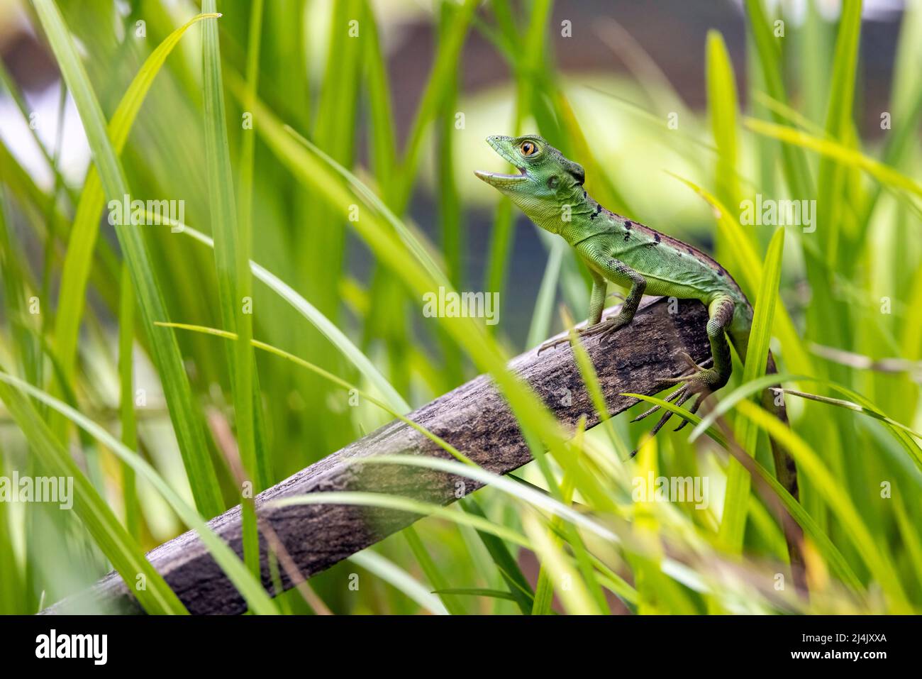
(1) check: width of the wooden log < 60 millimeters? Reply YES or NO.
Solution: YES.
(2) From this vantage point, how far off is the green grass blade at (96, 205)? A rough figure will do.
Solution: Approx. 341 millimeters.
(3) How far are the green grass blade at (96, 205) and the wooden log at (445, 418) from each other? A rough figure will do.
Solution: Approx. 161 millimeters.
